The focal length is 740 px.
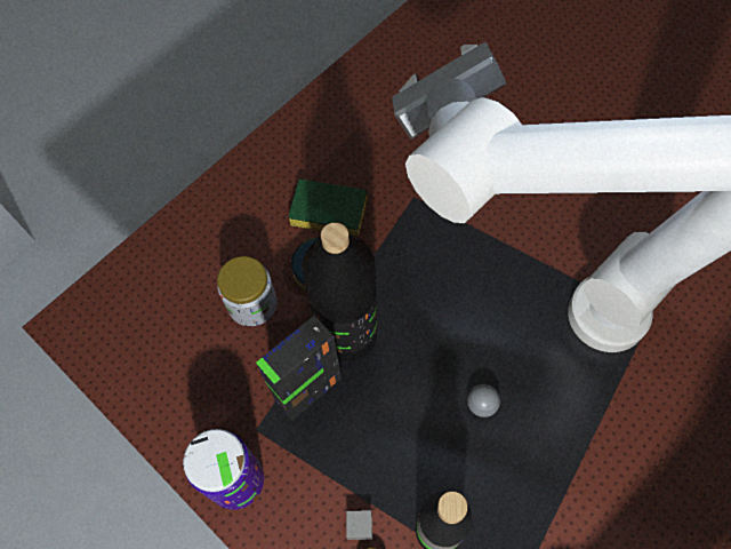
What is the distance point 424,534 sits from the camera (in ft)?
2.807

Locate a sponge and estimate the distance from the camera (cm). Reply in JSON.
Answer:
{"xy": [327, 206], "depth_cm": 115.4}

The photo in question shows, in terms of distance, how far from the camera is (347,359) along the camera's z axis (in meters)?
1.063

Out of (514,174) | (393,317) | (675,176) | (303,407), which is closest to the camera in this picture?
(675,176)

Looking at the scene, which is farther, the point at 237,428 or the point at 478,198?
the point at 237,428

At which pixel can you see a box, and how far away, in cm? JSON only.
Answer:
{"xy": [302, 367], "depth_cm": 90.3}

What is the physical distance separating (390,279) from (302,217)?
0.168 metres

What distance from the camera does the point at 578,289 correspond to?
3.531 ft

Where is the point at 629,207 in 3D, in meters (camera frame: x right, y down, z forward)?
(0.421, -0.106, 1.173)

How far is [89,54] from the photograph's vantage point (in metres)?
2.445

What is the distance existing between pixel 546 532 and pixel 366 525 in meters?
0.239

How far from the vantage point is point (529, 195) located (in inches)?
46.73

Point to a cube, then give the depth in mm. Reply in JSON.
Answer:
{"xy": [359, 525], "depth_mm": 948}

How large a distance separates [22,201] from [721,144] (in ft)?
6.786

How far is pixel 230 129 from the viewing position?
230.3 cm

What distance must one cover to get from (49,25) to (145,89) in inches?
18.04

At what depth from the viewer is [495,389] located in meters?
1.020

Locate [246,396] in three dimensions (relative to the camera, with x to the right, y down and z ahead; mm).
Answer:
(-171, 175, 1057)

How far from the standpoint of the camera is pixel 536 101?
126.5cm

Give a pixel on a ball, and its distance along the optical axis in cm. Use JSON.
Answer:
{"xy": [483, 400], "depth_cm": 100.0}

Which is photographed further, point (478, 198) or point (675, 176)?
point (478, 198)
